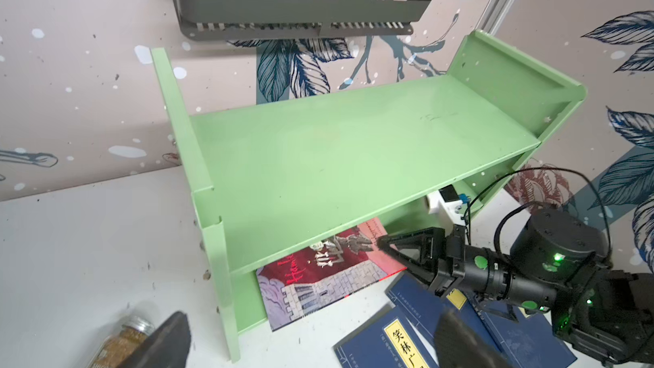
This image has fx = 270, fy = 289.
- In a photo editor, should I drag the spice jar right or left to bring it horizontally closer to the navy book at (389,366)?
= right
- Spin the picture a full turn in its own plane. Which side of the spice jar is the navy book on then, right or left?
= right
